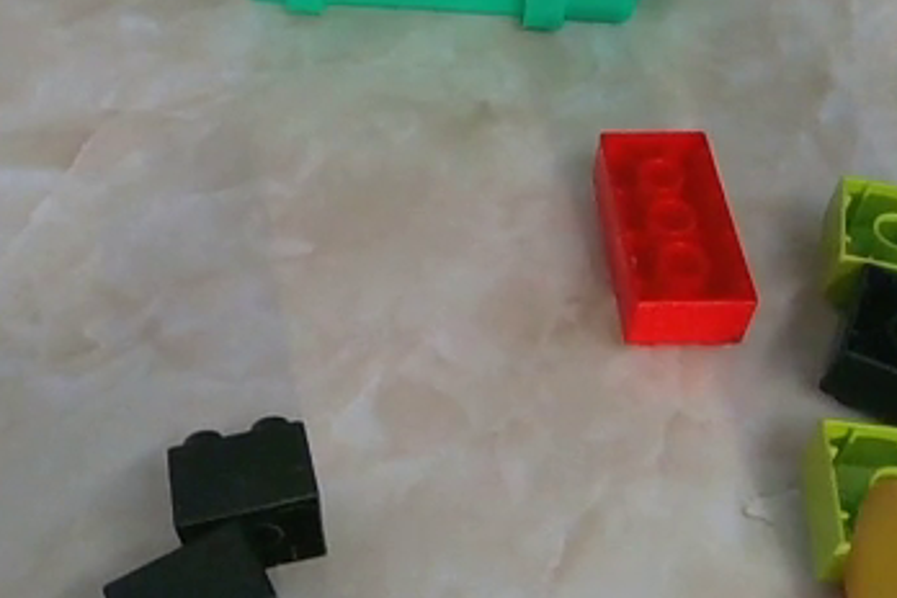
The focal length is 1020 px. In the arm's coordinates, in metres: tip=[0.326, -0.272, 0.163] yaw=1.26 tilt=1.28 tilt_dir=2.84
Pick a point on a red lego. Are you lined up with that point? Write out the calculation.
Red lego: at (681, 279)
Spot straight below the gripper: below the picture
Gap right in the picture ≈ 0.088 m
Gap up in the picture ≈ 0.132 m
Picture right, in the arm's axes = (cos(yaw), sin(yaw)) = (cos(1.26), sin(1.26)) = (0.306, 0.952)
Picture up, in the arm's axes = (-sin(yaw), cos(yaw)) = (-0.952, 0.306)
Move = gap right × picture right + gap up × picture up = 0.088 × (0.306, 0.952) + 0.132 × (-0.952, 0.306) = (-0.099, 0.124) m
Target = tip + move = (0.326, -0.272) + (-0.099, 0.124) = (0.227, -0.148) m
Distance to move = √((-0.099)² + 0.124²) = 0.159 m
Lined up (within 0.02 m)? 0.159 ≥ 0.02, so no
